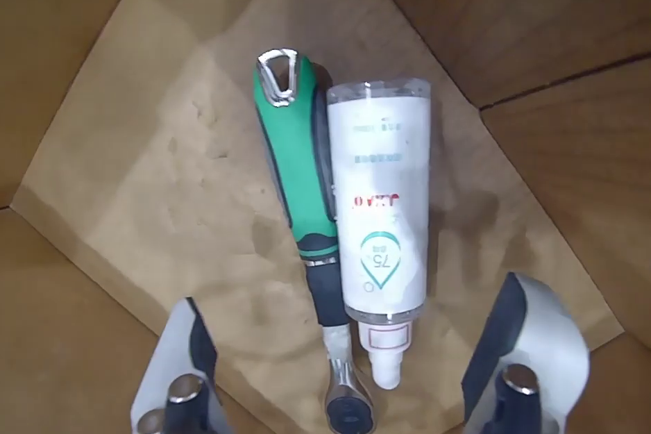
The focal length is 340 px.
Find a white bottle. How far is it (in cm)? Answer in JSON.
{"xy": [379, 123], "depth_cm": 12.2}
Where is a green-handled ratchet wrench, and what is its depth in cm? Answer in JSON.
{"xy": [292, 113], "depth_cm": 13.3}
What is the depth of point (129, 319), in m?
0.200
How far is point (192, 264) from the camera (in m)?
0.187
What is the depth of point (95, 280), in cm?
19.6
